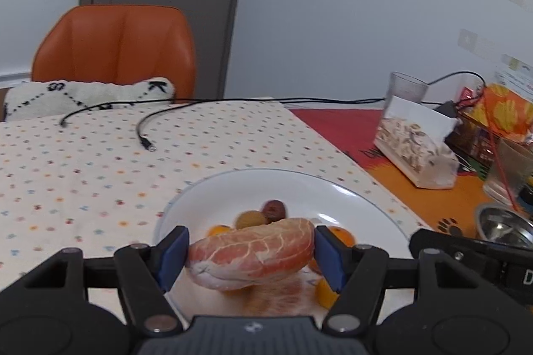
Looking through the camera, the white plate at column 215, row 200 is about 27.1cm away.
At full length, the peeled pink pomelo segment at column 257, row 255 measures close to 5.7cm.
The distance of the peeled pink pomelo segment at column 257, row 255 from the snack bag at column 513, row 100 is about 73.2cm.
